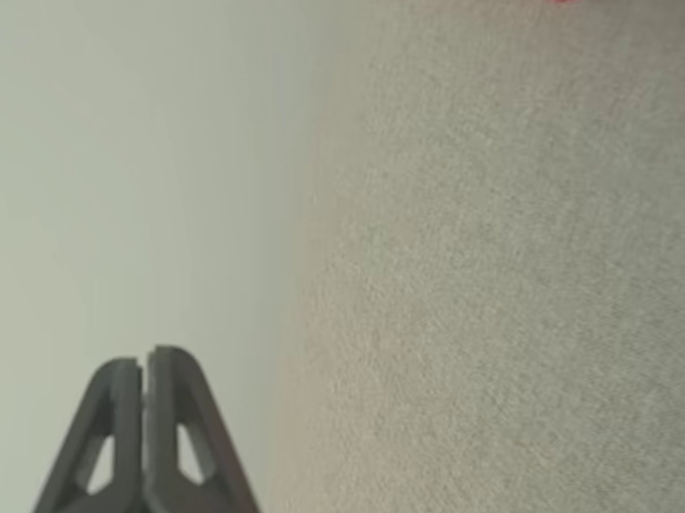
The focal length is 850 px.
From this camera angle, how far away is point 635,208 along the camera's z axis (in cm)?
20.6

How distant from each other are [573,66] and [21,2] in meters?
0.61

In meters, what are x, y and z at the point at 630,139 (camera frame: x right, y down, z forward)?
(0.061, -0.025, 0.206)

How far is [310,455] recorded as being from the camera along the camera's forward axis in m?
0.42

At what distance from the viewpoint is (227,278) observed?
2.861ft

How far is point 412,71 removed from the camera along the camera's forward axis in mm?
303

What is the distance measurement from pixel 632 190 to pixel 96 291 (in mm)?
706

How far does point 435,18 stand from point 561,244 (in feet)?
0.31

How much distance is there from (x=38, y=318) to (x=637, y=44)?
0.74 m

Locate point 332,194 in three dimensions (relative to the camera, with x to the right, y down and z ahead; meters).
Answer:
(-0.006, -0.027, 0.389)

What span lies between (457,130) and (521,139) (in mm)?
34

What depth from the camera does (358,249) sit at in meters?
0.35

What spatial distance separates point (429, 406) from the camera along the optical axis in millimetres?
293

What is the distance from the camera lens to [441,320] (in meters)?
0.29

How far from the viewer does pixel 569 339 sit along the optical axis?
22.7 centimetres

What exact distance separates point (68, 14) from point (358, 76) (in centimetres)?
46.6

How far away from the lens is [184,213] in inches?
32.69

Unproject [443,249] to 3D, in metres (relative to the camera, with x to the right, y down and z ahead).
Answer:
(0.030, -0.002, 0.283)
